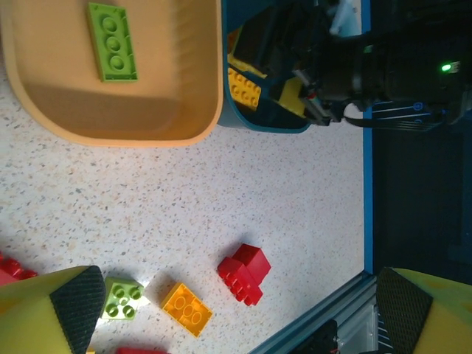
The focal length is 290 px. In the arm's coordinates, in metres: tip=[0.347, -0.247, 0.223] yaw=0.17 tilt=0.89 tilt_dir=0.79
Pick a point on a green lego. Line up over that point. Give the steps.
Green lego: pixel (107, 20)
Going straight down, the gripper lands at: (65, 216)
Error right in the image ≈ 0.027 m
Error up in the image ≈ 0.170 m
Image right, in the arm's axes = (cos(yaw), sin(yaw)) = (cos(0.17), sin(0.17)) = (0.986, 0.169)
Image up, in the arm's axes = (-sin(yaw), cos(yaw)) = (-0.169, 0.986)
Move = error right × image right + error up × image up = 0.027 × (0.986, 0.169) + 0.170 × (-0.169, 0.986) = (-0.002, 0.172) m
New position = tip + move = (0.347, -0.247) + (-0.002, 0.172) = (0.345, -0.075) m
Distance to move = √((-0.002)² + 0.172²) = 0.172 m
Lined up to begin with (within 0.02 m)? 0.172 ≥ 0.02, so no
